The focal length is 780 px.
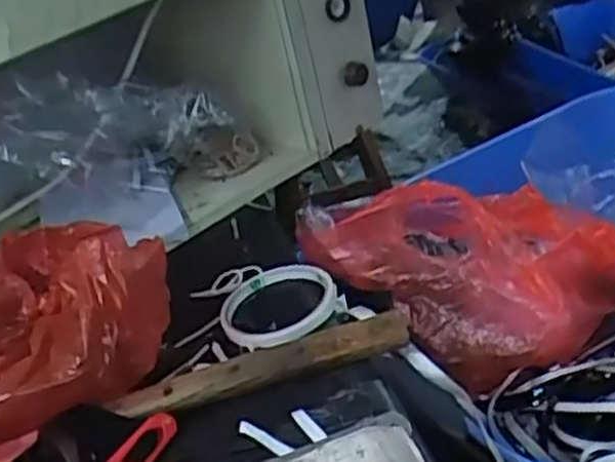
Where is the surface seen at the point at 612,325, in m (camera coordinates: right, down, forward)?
(0.322, 0.100, 0.822)

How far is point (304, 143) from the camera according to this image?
0.773 m

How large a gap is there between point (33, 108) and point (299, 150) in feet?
0.835

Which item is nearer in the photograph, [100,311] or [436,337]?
[100,311]

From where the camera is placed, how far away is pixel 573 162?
98.1 centimetres

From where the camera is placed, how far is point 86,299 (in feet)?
1.493

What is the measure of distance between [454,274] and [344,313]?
0.528 feet

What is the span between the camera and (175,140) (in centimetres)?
72.0

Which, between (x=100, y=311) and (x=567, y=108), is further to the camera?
(x=567, y=108)

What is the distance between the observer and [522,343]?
26.38 inches

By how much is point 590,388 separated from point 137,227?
16.33 inches

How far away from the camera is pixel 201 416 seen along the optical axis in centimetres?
48.0

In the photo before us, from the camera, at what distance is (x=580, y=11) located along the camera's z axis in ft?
6.537

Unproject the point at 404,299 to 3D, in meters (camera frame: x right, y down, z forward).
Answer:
(0.088, 0.062, 0.705)

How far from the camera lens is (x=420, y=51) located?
2678 millimetres

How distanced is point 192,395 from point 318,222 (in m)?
0.308

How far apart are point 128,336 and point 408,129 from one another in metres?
1.941

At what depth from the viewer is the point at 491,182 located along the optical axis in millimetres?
947

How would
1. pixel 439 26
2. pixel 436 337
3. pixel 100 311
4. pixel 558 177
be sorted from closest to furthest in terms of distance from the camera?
pixel 100 311, pixel 436 337, pixel 558 177, pixel 439 26

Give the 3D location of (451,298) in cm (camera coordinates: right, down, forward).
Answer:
(12.7, 5.9, 68.6)

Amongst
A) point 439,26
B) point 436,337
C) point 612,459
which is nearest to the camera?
point 612,459

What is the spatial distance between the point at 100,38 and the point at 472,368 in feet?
1.452
